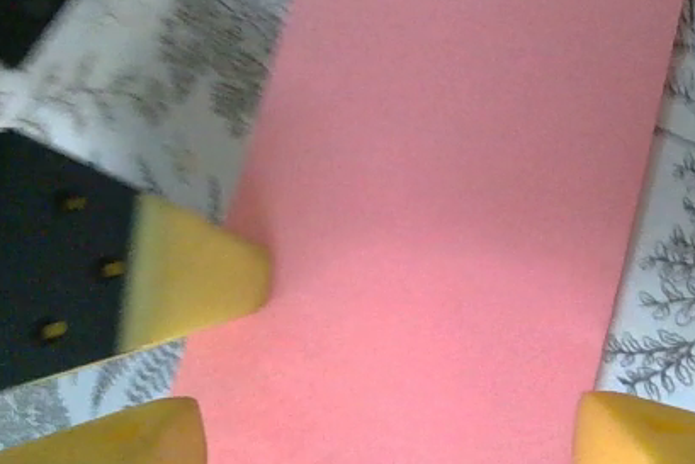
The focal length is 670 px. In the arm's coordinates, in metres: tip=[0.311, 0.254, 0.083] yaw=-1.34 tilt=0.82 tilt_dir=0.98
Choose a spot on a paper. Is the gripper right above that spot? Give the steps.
Paper: pixel (480, 141)
Spot straight below the gripper: (564, 363)
Offset right in the image ≈ -0.019 m
Offset up in the image ≈ 0.052 m
Image right, in the arm's axes = (cos(yaw), sin(yaw)) = (cos(-1.34), sin(-1.34)) = (0.229, -0.973)
Image up, in the arm's axes = (-sin(yaw), cos(yaw)) = (0.973, 0.229)
Move = offset right × image right + offset up × image up = -0.019 × (0.229, -0.973) + 0.052 × (0.973, 0.229) = (0.046, 0.030) m
Target = tip + move = (0.311, 0.254) + (0.046, 0.030) = (0.357, 0.284) m
Distance to move = √(0.046² + 0.030²) = 0.055 m
Lined up (within 0.02 m)? 0.055 ≥ 0.02, so no
